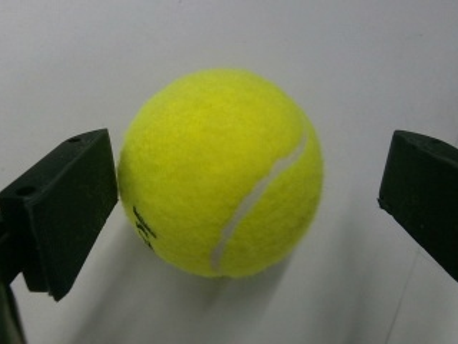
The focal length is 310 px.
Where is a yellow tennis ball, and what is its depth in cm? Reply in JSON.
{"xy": [219, 168], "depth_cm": 7.4}
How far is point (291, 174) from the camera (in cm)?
8.0
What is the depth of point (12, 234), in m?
0.063
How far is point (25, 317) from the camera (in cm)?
10.8
